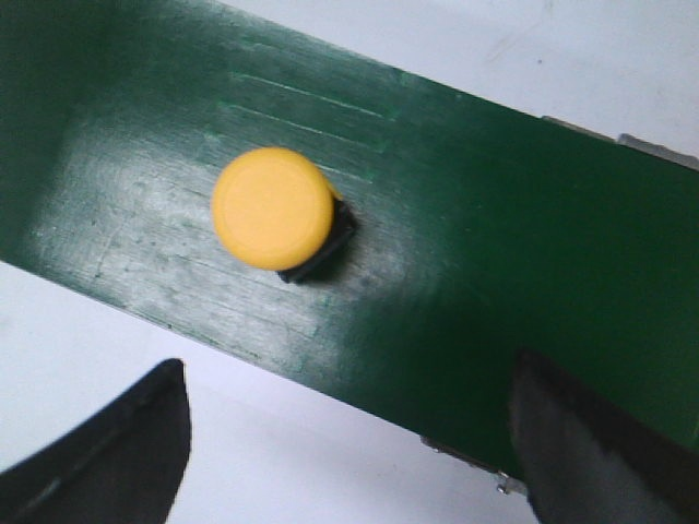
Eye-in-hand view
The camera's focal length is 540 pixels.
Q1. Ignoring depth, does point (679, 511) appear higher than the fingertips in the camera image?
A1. no

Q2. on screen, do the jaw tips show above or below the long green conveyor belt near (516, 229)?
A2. below

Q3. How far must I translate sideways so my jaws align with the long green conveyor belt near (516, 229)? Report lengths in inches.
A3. 2.7in right

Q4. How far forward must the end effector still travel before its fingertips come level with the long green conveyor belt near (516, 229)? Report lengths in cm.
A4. 12.3cm

